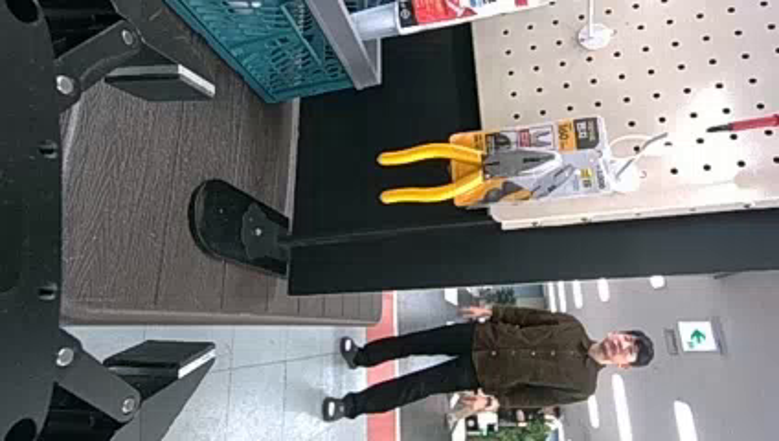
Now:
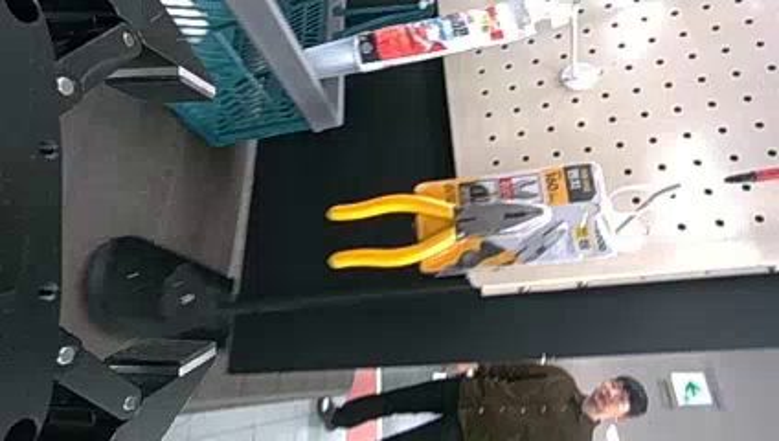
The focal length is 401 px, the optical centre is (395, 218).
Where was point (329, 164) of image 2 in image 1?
[367, 118]
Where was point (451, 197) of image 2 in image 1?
[479, 145]
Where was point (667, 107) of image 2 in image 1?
[672, 65]
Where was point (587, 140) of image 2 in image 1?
[597, 95]
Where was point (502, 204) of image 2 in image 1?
[521, 151]
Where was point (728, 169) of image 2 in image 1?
[719, 121]
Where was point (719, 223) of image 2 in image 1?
[706, 167]
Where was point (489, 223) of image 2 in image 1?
[510, 166]
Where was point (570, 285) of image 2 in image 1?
[576, 220]
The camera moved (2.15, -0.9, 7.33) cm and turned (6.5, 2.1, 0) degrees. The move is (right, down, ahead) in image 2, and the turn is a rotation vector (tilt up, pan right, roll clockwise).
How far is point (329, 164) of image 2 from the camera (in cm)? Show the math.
Same point in image 1: (367, 118)
Lens distortion: small
Corrected for the turn = (367, 118) rotated by (-6.5, -2.1, 0) degrees = (353, 165)
Disparity in x = 353 - 329 = 24 px
Pixels from centre = 353 - 395 = -42 px
Depth = (focal length * move right - pixels from centre * move ahead) / disparity = (401 * 2.15 - (-42) * 7.33) / 24 = (862.15 - (-307.86)) / 24 = 1170.01 / 24 = 48.8 cm
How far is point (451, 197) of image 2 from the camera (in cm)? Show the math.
Same point in image 1: (479, 145)
Lens distortion: small
Corrected for the turn = (479, 145) rotated by (-6.5, -2.1, 0) degrees = (463, 192)
Disparity in x = 463 - 451 = 12 px
Pixels from centre = 463 - 395 = 68 px
Depth = (focal length * move right - pixels from centre * move ahead) / disparity = (401 * 2.15 - 68 * 7.33) / 12 = (862.15 - 498.44) / 12 = 363.71 / 12 = 30.3 cm
